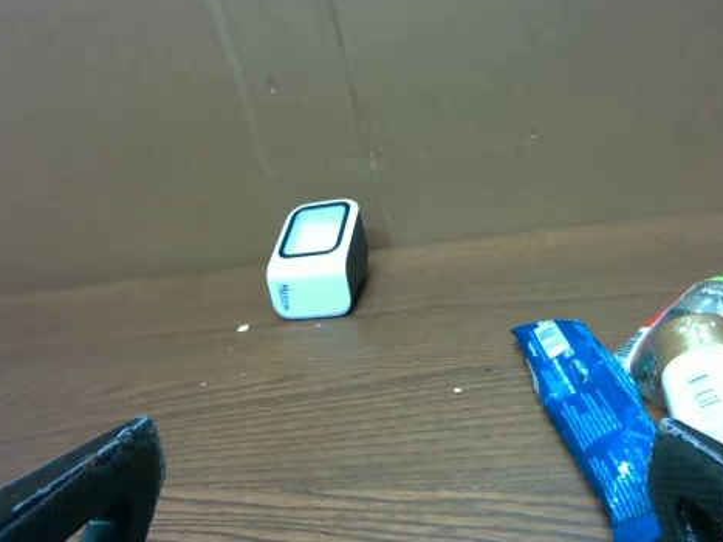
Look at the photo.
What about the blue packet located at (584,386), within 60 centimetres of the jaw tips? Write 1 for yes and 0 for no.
1
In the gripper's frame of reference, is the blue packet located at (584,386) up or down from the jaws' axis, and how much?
down by 13.5 centimetres
